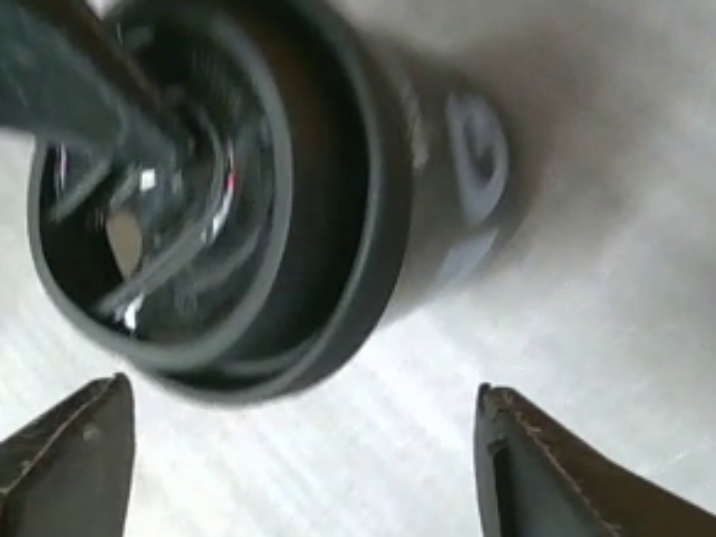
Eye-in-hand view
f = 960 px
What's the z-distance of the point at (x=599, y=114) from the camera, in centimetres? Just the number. 24.1
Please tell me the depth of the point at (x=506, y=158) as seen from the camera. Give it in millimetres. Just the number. 255
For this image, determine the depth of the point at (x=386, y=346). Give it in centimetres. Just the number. 28.2
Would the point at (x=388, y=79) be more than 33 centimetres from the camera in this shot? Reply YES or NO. NO.
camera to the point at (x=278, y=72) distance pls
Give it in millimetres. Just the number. 164
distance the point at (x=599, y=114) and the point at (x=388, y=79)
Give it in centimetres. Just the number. 8.7
